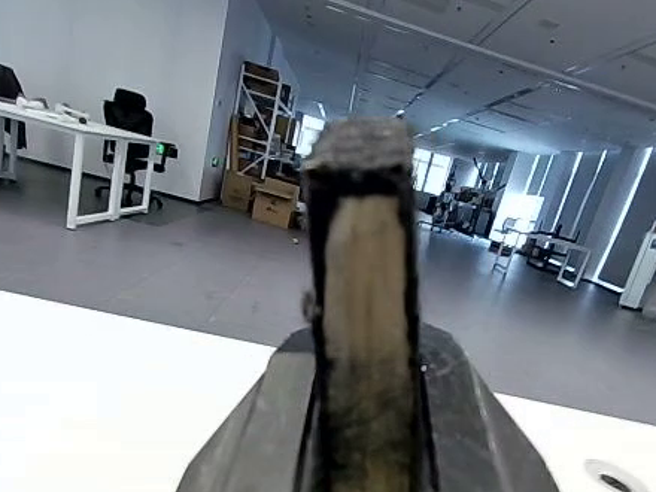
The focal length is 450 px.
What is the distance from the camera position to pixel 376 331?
0.199 ft

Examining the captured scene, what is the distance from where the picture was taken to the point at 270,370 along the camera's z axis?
0.239ft

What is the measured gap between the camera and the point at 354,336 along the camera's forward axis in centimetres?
6.1

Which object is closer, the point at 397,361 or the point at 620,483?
the point at 397,361

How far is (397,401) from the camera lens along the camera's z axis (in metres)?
0.062

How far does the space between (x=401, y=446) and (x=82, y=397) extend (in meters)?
0.352

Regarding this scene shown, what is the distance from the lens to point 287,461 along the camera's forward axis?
5.7 centimetres

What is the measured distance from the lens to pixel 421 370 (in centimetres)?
6.8

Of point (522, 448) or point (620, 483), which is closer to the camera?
point (522, 448)

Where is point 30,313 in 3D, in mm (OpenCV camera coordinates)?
(-277, 67, 458)

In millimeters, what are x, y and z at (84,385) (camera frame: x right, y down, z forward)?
(-186, 108, 361)

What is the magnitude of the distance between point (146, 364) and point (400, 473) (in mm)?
390

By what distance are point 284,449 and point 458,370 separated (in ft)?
0.097

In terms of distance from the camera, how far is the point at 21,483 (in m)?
0.258

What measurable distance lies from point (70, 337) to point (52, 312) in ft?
0.183

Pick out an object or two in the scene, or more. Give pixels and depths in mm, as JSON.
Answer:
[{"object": "crossbar", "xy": [367, 377], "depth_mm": 62}]

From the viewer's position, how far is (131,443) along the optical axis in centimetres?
30.6
